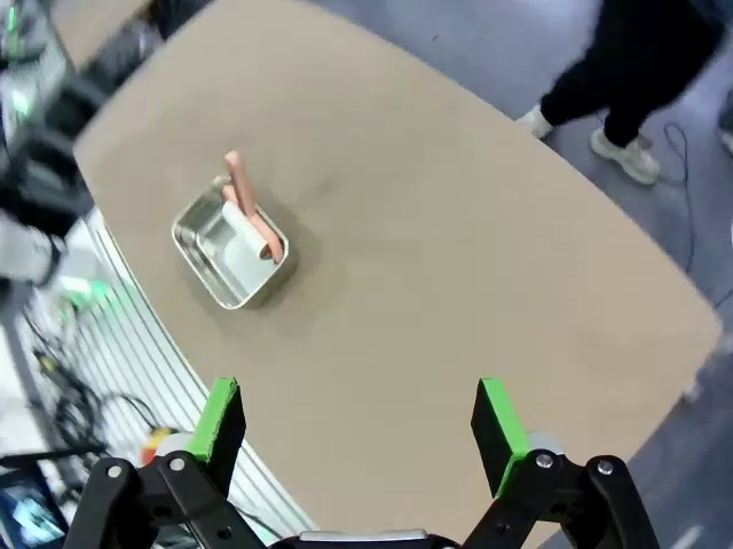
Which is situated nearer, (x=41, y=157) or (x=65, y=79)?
(x=65, y=79)

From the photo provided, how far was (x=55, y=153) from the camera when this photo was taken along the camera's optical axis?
4.996 feet

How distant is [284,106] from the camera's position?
647mm

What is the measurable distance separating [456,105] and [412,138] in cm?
8.7

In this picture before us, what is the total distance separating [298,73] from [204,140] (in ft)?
0.667

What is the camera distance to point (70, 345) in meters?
0.823

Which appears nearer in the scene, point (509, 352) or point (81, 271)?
point (509, 352)

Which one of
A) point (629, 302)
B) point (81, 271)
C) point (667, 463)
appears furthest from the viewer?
point (667, 463)

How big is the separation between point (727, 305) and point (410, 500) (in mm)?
1431

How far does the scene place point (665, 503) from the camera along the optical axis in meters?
1.114

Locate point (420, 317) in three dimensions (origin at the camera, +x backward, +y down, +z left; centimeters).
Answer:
(-52.5, 4.6, -6.7)

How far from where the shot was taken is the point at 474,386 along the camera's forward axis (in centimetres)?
49.2

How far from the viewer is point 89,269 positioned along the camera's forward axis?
82.5 cm

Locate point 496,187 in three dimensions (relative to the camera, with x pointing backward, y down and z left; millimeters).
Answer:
(-537, -128, -174)

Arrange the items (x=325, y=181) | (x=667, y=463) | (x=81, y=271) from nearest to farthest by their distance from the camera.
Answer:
(x=325, y=181)
(x=81, y=271)
(x=667, y=463)

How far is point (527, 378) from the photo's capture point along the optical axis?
480 millimetres

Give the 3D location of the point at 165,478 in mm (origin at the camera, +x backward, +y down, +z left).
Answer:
(-84, 48, 49)

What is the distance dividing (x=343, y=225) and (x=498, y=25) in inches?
57.74

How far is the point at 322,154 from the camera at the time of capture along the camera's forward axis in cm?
60.7

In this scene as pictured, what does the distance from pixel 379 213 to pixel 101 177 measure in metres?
0.607

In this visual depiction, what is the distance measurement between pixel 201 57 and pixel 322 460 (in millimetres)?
797

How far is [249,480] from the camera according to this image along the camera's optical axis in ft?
2.213

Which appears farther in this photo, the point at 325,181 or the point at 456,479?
the point at 325,181
